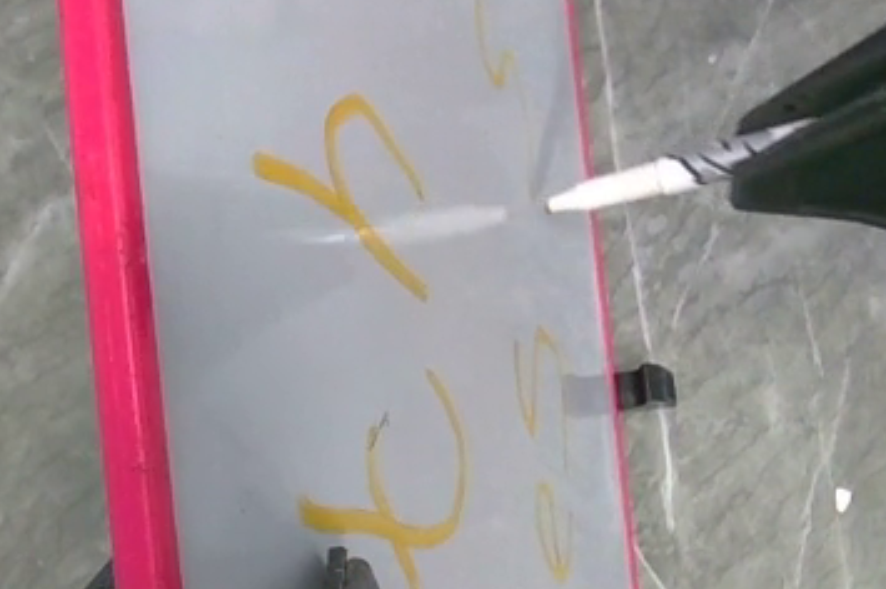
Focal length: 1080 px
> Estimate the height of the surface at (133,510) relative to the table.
Relative to the table, the height of the surface at (133,510) is 24.0 cm.
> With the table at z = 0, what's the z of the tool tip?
The fingertips are 20.3 cm off the table.
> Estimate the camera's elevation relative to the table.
The lens's height over the table is 34.9 cm.
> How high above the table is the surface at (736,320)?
Measured up from the table, the surface at (736,320) is at 0.0 cm.
